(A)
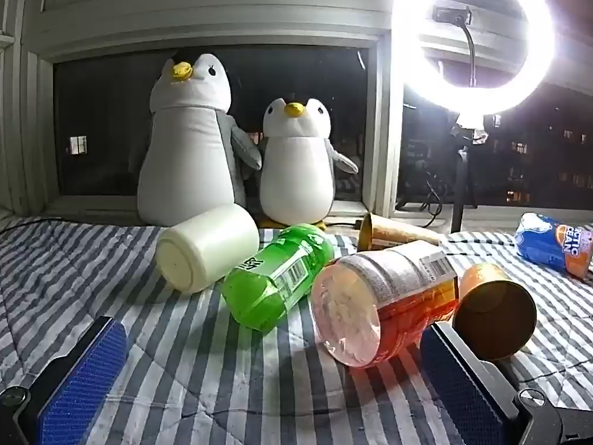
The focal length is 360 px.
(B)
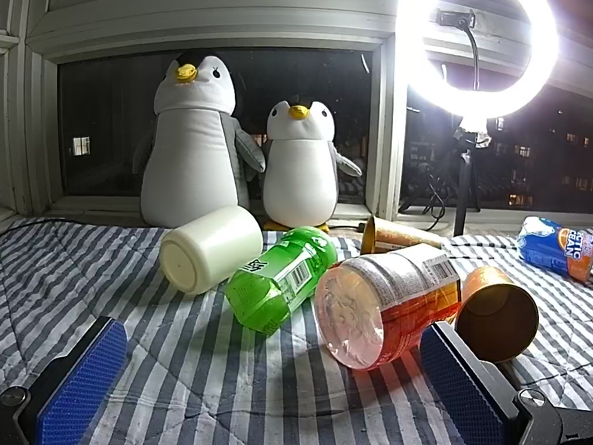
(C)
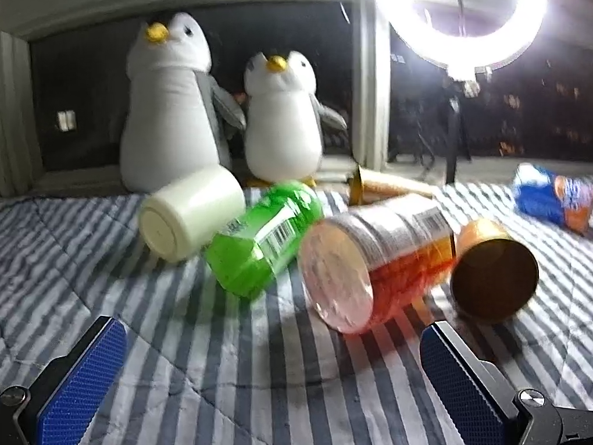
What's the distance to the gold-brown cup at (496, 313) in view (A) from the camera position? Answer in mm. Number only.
265

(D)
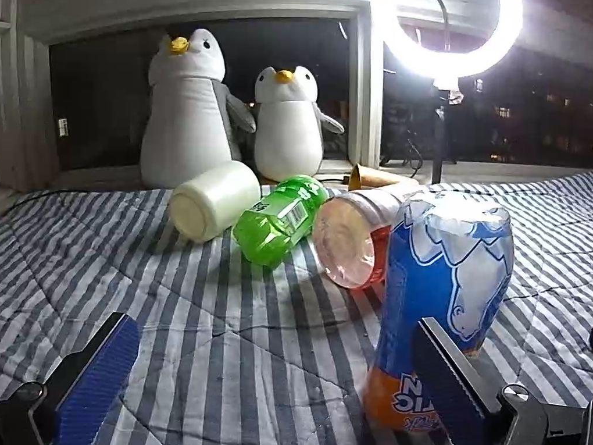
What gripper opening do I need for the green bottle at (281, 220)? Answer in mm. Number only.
58

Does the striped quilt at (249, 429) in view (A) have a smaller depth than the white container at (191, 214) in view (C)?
yes

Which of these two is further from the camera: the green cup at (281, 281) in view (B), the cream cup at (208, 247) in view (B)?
cream cup

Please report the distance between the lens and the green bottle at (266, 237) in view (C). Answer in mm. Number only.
278

